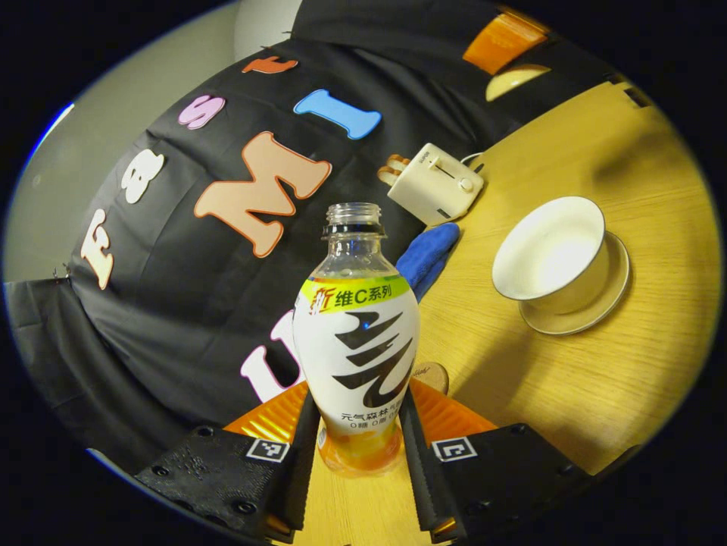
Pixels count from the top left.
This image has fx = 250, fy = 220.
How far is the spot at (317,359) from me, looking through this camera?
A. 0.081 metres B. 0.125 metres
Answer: A
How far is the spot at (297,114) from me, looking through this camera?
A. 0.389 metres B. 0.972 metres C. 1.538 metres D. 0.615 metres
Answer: D
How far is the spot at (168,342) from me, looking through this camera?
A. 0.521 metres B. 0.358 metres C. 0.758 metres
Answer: A
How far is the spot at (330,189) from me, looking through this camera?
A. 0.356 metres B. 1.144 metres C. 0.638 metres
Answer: C
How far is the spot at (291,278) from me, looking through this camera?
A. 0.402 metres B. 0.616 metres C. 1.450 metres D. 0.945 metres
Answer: B
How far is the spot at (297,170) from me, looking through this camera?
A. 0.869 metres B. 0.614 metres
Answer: B
